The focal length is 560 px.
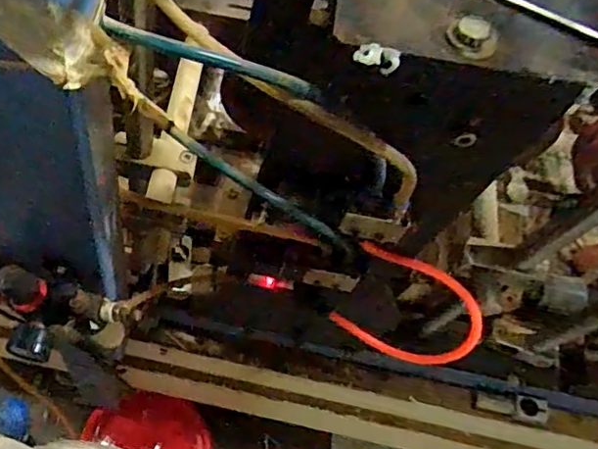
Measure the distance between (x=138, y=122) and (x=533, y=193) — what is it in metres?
0.754

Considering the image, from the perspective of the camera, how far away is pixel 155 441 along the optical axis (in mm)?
1276

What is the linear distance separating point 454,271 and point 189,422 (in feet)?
2.856

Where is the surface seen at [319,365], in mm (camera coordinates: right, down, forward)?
(24, 213, 880)

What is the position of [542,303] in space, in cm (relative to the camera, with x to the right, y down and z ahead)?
(29.2, 10.0, 80.4)

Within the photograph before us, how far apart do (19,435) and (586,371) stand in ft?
2.723

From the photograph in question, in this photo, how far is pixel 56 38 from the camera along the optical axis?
255 mm

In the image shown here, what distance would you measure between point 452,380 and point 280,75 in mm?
664

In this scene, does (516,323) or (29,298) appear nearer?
(29,298)

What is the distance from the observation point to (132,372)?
932 mm

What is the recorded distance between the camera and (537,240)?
0.598 meters

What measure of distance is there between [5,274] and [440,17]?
0.404 m

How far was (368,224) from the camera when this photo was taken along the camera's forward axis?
0.477m

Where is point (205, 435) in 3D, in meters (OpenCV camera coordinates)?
(-0.220, 0.488, 1.279)

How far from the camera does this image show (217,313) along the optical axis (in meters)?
0.812

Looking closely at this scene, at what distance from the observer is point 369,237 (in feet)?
1.633

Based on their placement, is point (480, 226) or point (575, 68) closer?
point (575, 68)

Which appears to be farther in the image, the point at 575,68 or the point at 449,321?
the point at 449,321

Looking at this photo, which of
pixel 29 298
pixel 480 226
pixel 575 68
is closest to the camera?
pixel 575 68

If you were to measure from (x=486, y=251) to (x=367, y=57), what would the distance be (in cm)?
38.7

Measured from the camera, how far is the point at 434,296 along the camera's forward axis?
77.5 cm

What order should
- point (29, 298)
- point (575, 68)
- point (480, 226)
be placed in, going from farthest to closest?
point (480, 226)
point (29, 298)
point (575, 68)

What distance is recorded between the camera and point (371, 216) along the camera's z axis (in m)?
0.467
